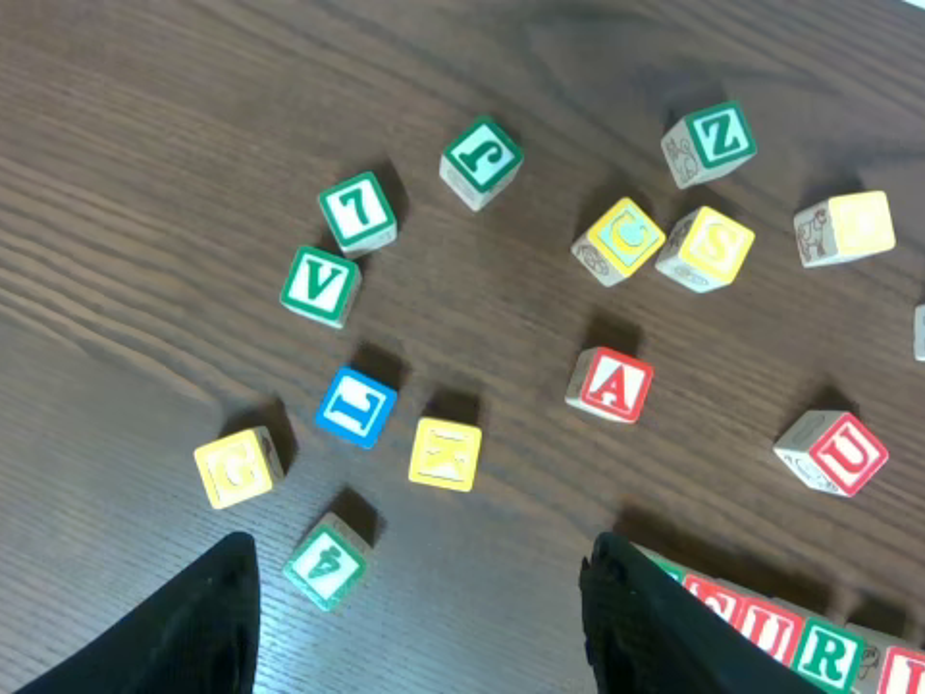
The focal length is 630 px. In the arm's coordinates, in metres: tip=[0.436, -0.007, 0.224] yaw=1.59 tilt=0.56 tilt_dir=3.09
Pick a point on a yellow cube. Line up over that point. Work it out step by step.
Yellow cube: pixel (448, 440)
Going straight down, the gripper lands at: (395, 458)
Error right in the picture: about 0.025 m
Error up in the picture: about 0.012 m
Picture right, in the arm's axes = (cos(yaw), sin(yaw)) = (cos(1.59), sin(1.59)) = (-0.019, 1.000)
Picture up, in the arm's axes = (-sin(yaw), cos(yaw)) = (-1.000, -0.019)
Move = error right * picture right + error up * picture up = 0.025 * (-0.019, 1.000) + 0.012 * (-1.000, -0.019) = (-0.012, 0.025) m
New position = tip + move = (0.436, -0.007) + (-0.012, 0.025) = (0.424, 0.018) m
Distance to move = sqrt((-0.012)^2 + 0.025^2) = 0.028 m
Lined up to begin with (within 0.02 m)? 0.028 >= 0.02, so no
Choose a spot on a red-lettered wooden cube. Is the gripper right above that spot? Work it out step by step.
Red-lettered wooden cube: pixel (611, 378)
Going straight down, the gripper lands at: (395, 458)
Error right in the picture: about 0.103 m
Error up in the picture: about 0.041 m
Picture right, in the arm's axes = (cos(yaw), sin(yaw)) = (cos(1.59), sin(1.59)) = (-0.019, 1.000)
Picture up, in the arm's axes = (-sin(yaw), cos(yaw)) = (-1.000, -0.019)
Move = error right * picture right + error up * picture up = 0.103 * (-0.019, 1.000) + 0.041 * (-1.000, -0.019) = (-0.043, 0.102) m
New position = tip + move = (0.436, -0.007) + (-0.043, 0.102) = (0.393, 0.095) m
Distance to move = sqrt((-0.043)^2 + 0.102^2) = 0.111 m
Lined up (within 0.02 m)? 0.111 >= 0.02, so no
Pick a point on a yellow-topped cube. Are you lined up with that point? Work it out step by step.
Yellow-topped cube: pixel (625, 238)
Going straight down, the gripper lands at: (395, 458)
Error right in the picture: about 0.111 m
Error up in the picture: about 0.109 m
Picture right, in the arm's axes = (cos(yaw), sin(yaw)) = (cos(1.59), sin(1.59)) = (-0.019, 1.000)
Picture up, in the arm's axes = (-sin(yaw), cos(yaw)) = (-1.000, -0.019)
Move = error right * picture right + error up * picture up = 0.111 * (-0.019, 1.000) + 0.109 * (-1.000, -0.019) = (-0.111, 0.109) m
New position = tip + move = (0.436, -0.007) + (-0.111, 0.109) = (0.325, 0.102) m
Distance to move = sqrt((-0.111)^2 + 0.109^2) = 0.156 m
Lined up (within 0.02 m)? 0.156 >= 0.02, so no
